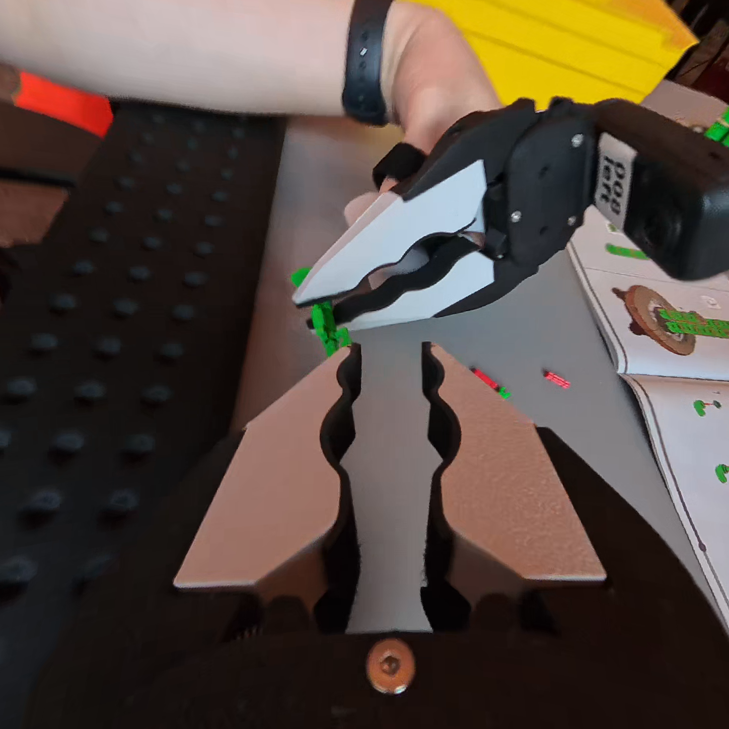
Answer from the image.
> In this image, is the black wristband near x=367, y=57 over 10 centimetres away from the camera? Return a boolean.
True
> Which is closer to the camera if you compare pixel x=232, y=501 and pixel x=215, y=97? Use a full sentence.
Comparing pixel x=232, y=501 with pixel x=215, y=97, the nearer to the camera is pixel x=232, y=501.
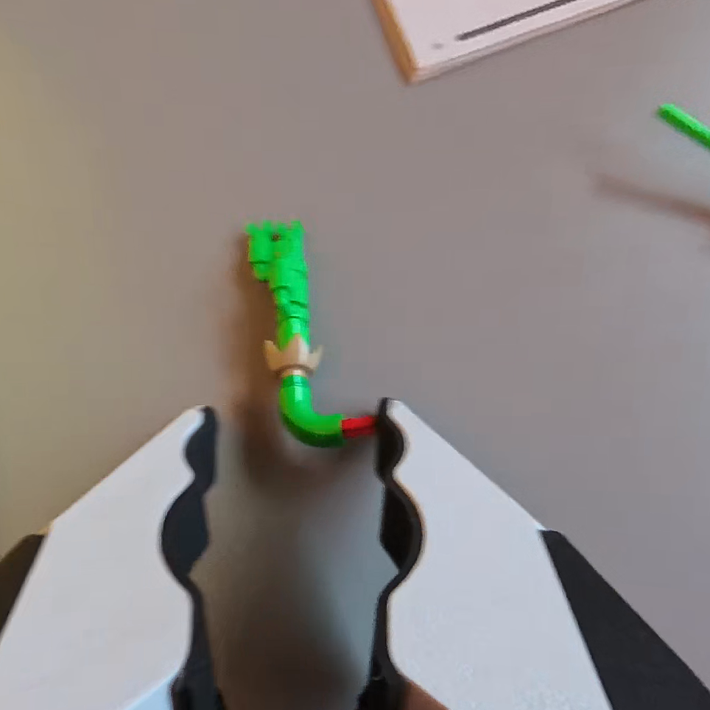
> In this image, is the red pin near x=294, y=360 over 30 centimetres away from the camera? Return a boolean.
False
> Which is closer to the camera if you compare pixel x=227, y=563 and pixel x=386, y=234? Use a full sentence.
Comparing pixel x=227, y=563 with pixel x=386, y=234, the nearer to the camera is pixel x=227, y=563.
